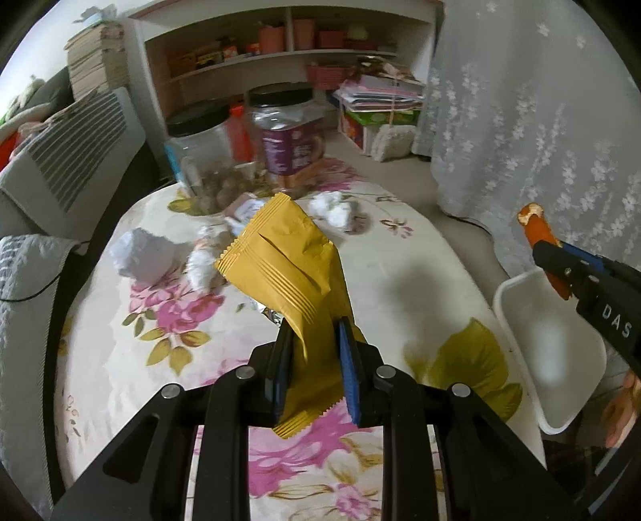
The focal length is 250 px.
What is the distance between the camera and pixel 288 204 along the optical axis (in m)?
0.131

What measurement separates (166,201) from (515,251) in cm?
81.3

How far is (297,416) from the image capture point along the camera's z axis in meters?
0.108

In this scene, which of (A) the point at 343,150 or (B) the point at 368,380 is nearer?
(B) the point at 368,380

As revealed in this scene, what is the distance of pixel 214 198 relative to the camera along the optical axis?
1.153 ft

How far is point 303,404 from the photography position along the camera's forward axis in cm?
10.9

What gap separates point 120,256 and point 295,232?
0.811ft

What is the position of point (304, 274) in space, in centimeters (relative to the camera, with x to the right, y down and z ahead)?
(-0.5, 0.4, 11.3)

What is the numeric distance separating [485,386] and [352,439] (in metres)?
0.147

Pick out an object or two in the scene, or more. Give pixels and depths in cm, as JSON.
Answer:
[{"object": "flowered table", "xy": [401, 257], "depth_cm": 29.7}, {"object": "mustard-yellow wrapper", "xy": [289, 273], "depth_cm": 11.0}]

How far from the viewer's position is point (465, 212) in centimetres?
65.6

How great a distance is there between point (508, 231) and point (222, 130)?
0.696 meters

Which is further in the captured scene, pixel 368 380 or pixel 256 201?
pixel 256 201

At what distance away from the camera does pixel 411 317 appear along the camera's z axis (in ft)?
0.809

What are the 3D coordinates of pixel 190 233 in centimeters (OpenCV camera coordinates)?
(-18.6, -4.8, 33.4)

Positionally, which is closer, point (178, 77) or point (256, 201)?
point (256, 201)

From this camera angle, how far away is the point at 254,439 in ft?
0.582

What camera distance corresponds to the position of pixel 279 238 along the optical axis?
0.119 meters
